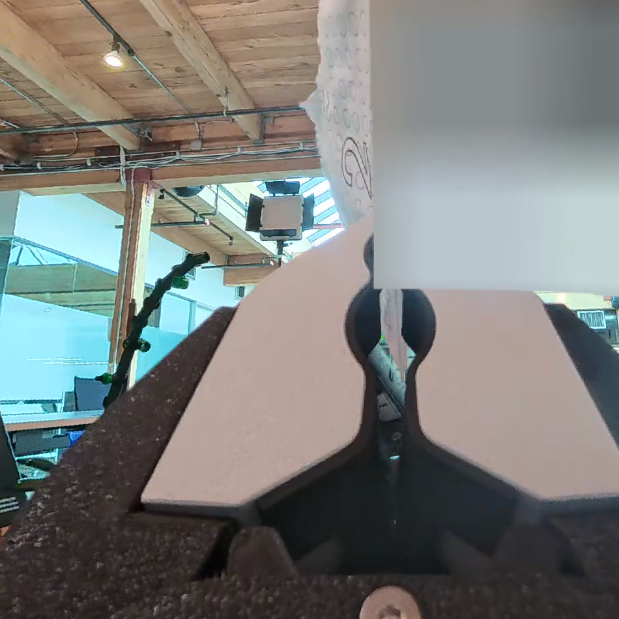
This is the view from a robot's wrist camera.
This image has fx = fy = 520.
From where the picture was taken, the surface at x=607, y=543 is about 5.8 cm away.
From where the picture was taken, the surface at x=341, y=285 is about 10.1 cm away.
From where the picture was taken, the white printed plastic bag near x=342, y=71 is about 12.9 cm away.
